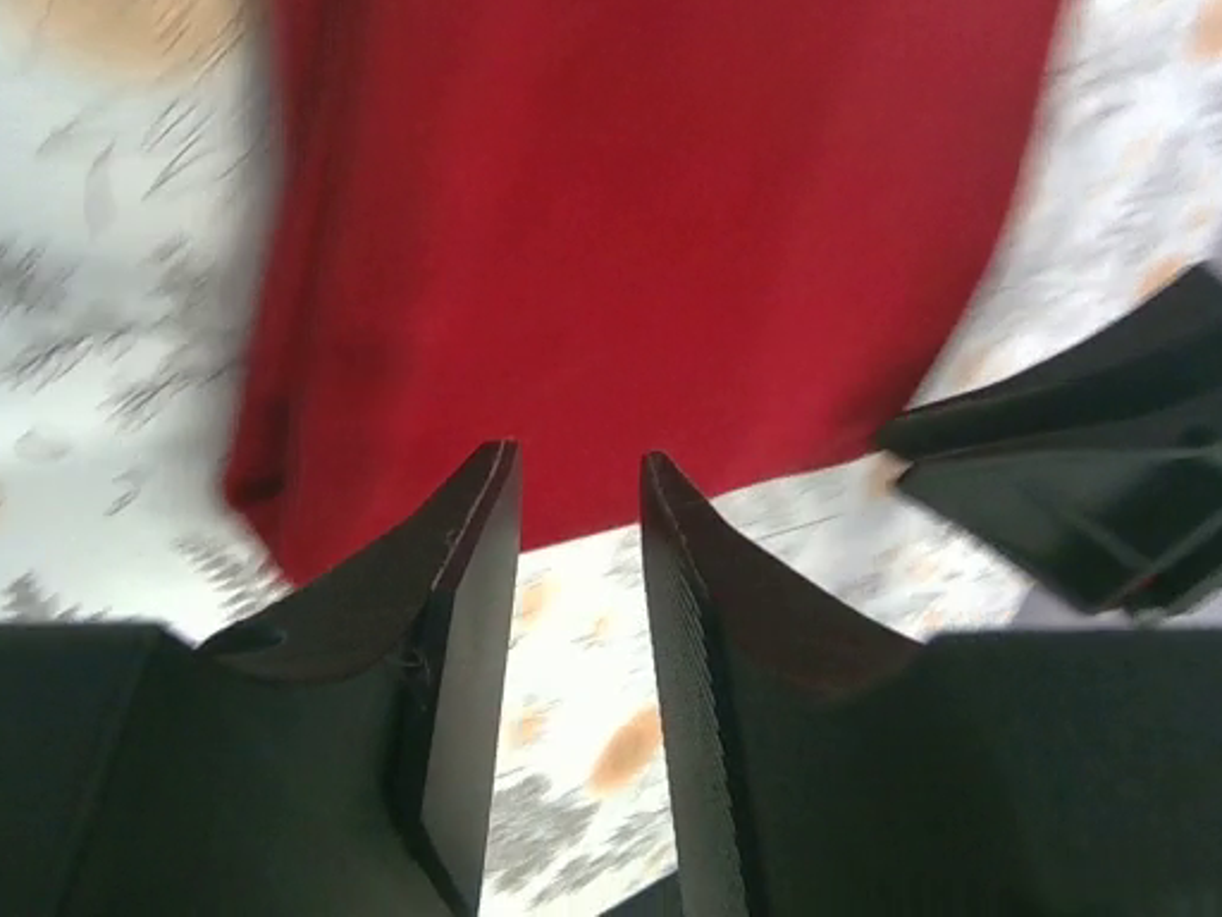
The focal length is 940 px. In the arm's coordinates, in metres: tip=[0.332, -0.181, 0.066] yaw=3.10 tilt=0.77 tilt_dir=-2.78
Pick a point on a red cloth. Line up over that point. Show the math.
Red cloth: pixel (659, 58)
Going straight down, the gripper lands at: (399, 332)
Offset right in the image ≈ 0.068 m
Offset up in the image ≈ 0.039 m
Image right, in the arm's axes = (cos(yaw), sin(yaw)) = (cos(3.10), sin(3.10)) = (-0.999, 0.042)
Image up, in the arm's axes = (-sin(yaw), cos(yaw)) = (-0.042, -0.999)
Move = offset right × image right + offset up × image up = 0.068 × (-0.999, 0.042) + 0.039 × (-0.042, -0.999) = (-0.070, -0.036) m
Goal = tip + move = (0.332, -0.181) + (-0.070, -0.036) = (0.262, -0.217) m
Length of the move = √((-0.070)² + (-0.036)²) = 0.079 m
Lined up already (within 0.02 m)? 0.079 ≥ 0.02, so no
